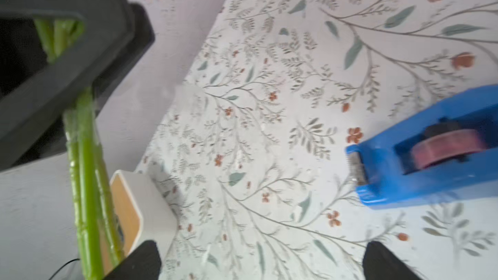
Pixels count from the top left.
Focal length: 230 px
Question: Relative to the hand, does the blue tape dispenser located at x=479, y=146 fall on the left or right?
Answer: right

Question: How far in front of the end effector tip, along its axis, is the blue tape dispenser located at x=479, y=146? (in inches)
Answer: 2.2 inches

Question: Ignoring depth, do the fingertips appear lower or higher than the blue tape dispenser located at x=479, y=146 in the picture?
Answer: lower

